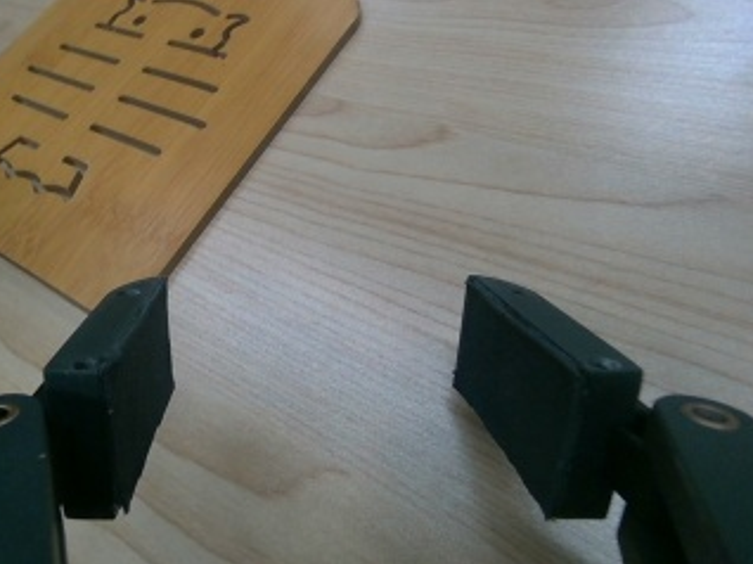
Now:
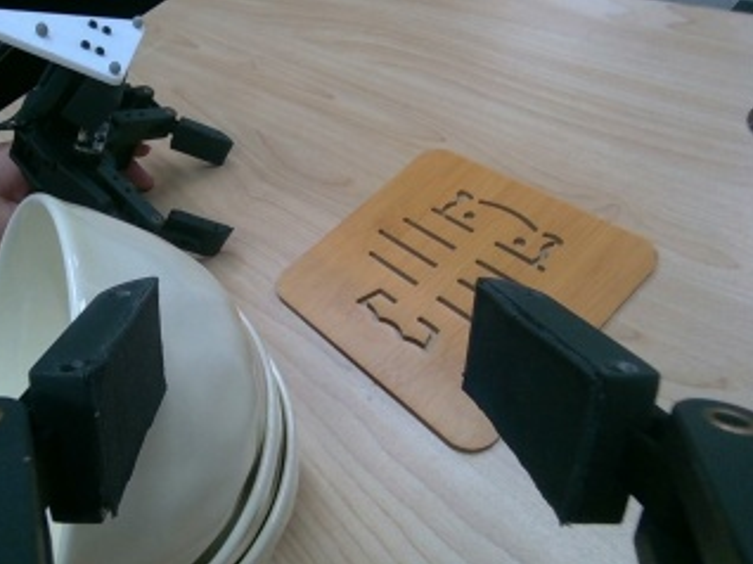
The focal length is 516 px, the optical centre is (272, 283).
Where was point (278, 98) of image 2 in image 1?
out of view
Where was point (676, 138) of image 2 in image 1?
out of view
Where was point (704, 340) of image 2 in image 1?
[418, 88]
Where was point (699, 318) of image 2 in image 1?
[412, 65]
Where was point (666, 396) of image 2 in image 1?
[375, 169]
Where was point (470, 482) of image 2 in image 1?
hidden
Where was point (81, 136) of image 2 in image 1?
out of view
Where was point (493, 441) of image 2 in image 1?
hidden
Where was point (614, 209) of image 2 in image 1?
out of view
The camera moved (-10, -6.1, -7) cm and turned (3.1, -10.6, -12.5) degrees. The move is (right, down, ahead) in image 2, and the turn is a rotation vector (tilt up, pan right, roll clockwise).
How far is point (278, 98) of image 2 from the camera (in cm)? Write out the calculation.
In image 1: out of view, so can't triangulate
Depth ≈ 40.2 cm
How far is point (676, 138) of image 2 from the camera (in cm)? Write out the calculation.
In image 1: out of view, so can't triangulate
Depth ≈ 27.7 cm
